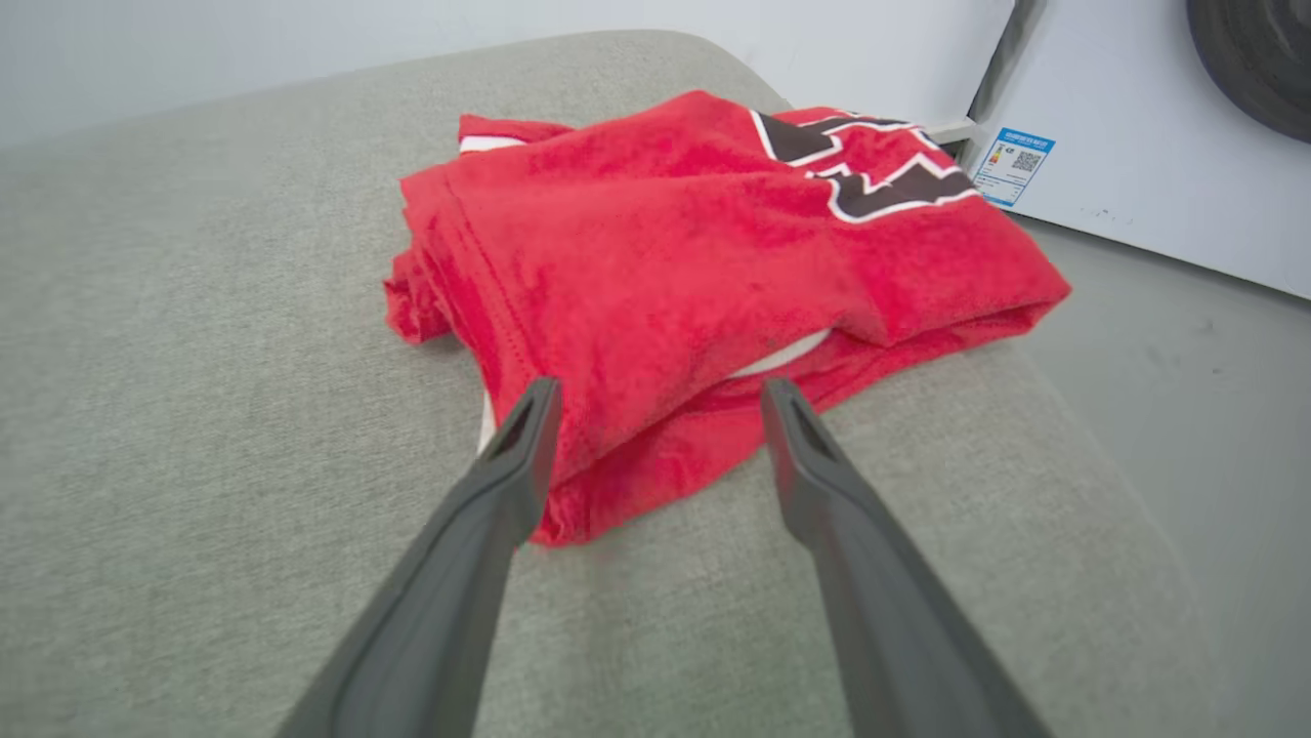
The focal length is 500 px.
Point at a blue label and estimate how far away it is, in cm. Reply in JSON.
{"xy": [1009, 163], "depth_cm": 69.7}
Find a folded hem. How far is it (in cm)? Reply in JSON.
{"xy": [635, 482], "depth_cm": 14.4}
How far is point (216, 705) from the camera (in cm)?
11.7
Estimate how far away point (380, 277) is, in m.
0.19
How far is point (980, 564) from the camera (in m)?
0.14
